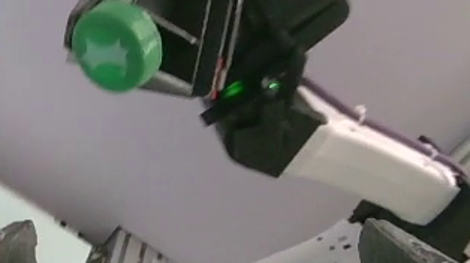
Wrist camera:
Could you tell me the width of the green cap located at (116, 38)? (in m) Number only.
0.029
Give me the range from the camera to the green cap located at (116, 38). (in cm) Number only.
19.4
